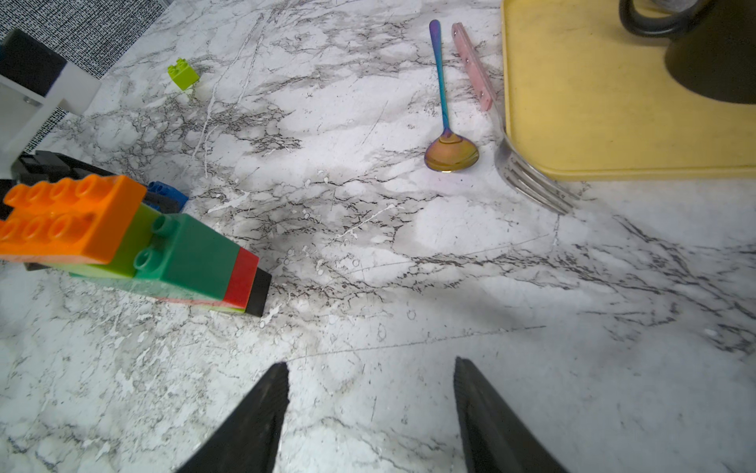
Which should be considered closer to the gripper's fingertips, the spoon located at (x=449, y=154) or the yellow tray located at (x=573, y=123)?

spoon

are the fingers sitting to the right of the pink-handled fork located at (x=532, y=180)? Yes or no?

no

Would a 7 cm advance along the gripper axis move the fingertips beyond the level of the pink-handled fork located at (x=532, y=180)? Yes or no?

no

